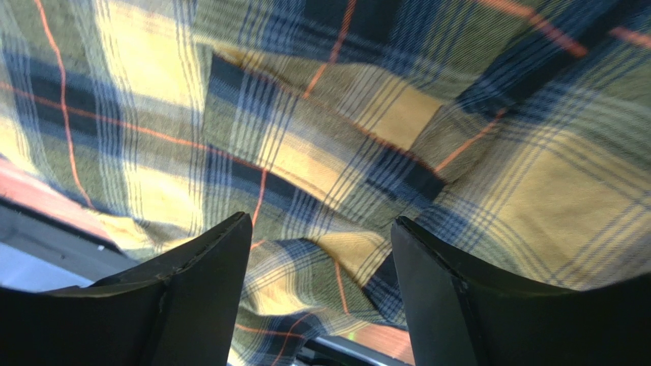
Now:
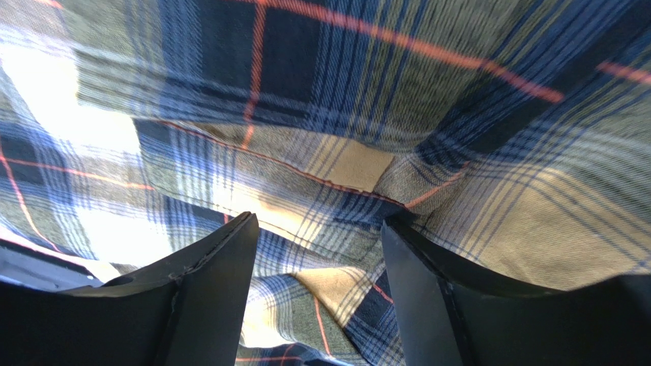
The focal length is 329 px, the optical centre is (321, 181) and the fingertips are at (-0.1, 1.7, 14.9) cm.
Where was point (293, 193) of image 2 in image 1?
[338, 145]
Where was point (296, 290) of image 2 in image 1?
[317, 255]
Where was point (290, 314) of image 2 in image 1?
[309, 277]
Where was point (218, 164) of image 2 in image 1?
[277, 112]
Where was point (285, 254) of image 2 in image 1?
[314, 216]
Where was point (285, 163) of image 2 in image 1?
[339, 113]
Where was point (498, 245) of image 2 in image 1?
[515, 202]
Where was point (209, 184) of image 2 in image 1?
[261, 134]
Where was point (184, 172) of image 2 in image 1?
[242, 119]
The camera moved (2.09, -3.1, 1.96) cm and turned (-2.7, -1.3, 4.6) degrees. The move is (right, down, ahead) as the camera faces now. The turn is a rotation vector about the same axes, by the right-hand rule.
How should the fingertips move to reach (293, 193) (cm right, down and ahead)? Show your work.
Match in image 1: (338, 145)
Lens distortion: small
Corrected for the turn = (338, 145) rotated by (2.7, 1.3, -4.6) degrees = (342, 128)
Shift in y = 128 − 193 = -65 px
Pixels from centre = 128 − 181 = -53 px
Depth = (focal length × move down − pixels from centre × move ahead) / shift = (329 × (-3.1) − (-53) × 1.96) / (-65) = (-1019.9 − (-103.88)) / (-65) = -916.02 / (-65) = 14.1 cm
Right of the camera = (x − centre x) × depth / focal length = (293 − 321) × 14.1 / 329 = -1.2 cm
Down from the camera = (y − centre y) × depth / focal length = (193 − 181) × 14.1 / 329 = 0.5 cm
From the fingertips = (right, down, depth) − fingertips = (-1.2, 0.5, 14.1) − (-0.1, 1.7, 14.9) = (-1.1, -1.2, -0.8) cm
Between the fingers? maybe
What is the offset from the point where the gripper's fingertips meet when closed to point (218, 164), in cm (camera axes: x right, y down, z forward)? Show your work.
Match in image 1: (277, 112)
Lens distortion: small
Corrected for the turn = (277, 112) rotated by (2.7, 1.3, -4.6) degrees = (278, 99)
Shift in y = 99 − 164 = -65 px
Pixels from centre = 99 − 181 = -82 px
Depth = (focal length × move down − pixels from centre × move ahead) / shift = (329 × (-3.1) − (-82) × 1.96) / (-65) = (-1019.9 − (-160.72)) / (-65) = -859.18 / (-65) = 13.2 cm
Right of the camera = (x − centre x) × depth / focal length = (218 − 321) × 13.2 / 329 = -4.1 cm
Down from the camera = (y − centre y) × depth / focal length = (164 − 181) × 13.2 / 329 = -0.7 cm
From the fingertips = (right, down, depth) − fingertips = (-4.1, -0.7, 13.2) − (-0.1, 1.7, 14.9) = (-4.0, -2.4, -1.7) cm
Between the fingers? no
